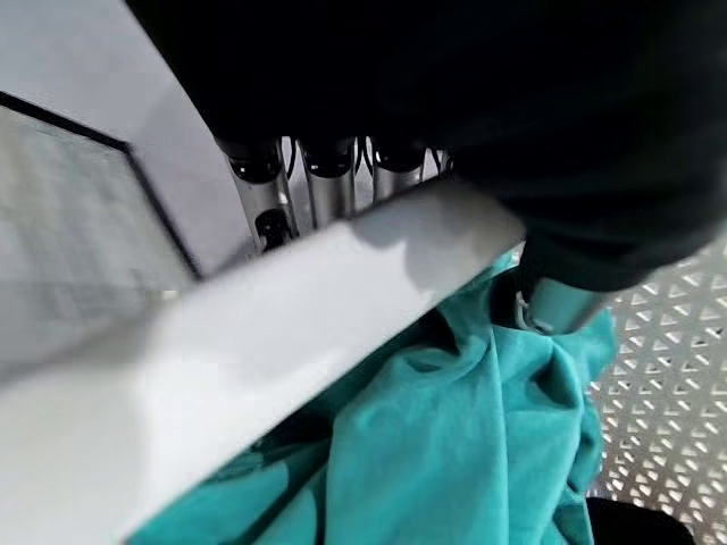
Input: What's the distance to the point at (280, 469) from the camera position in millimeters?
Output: 97 millimeters
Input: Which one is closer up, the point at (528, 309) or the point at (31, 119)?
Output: the point at (528, 309)
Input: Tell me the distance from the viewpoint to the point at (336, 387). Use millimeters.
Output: 108 millimeters
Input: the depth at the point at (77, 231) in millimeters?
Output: 1048 millimeters
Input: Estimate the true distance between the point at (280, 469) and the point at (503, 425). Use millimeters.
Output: 63 millimeters
